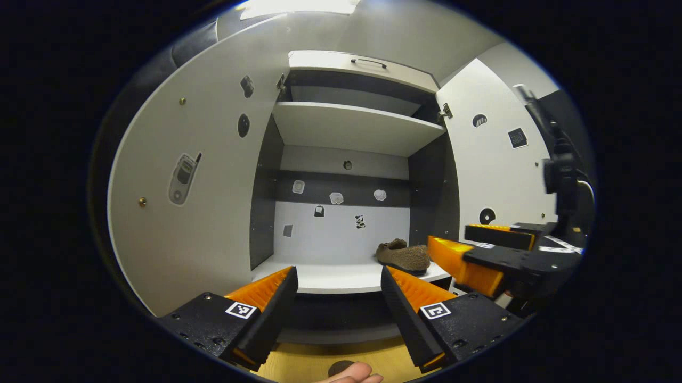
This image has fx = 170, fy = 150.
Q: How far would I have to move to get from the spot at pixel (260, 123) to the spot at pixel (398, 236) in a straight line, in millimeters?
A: About 570 millimeters apart.
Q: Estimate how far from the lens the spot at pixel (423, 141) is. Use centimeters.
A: Roughly 47.6 centimeters.
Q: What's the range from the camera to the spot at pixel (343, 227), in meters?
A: It's about 0.552 meters away.
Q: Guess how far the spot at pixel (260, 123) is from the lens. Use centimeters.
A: I'd say 25.5 centimeters.
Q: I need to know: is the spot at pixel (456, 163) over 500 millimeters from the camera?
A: no
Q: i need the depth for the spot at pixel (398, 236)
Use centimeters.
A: That's 57.4 centimeters.
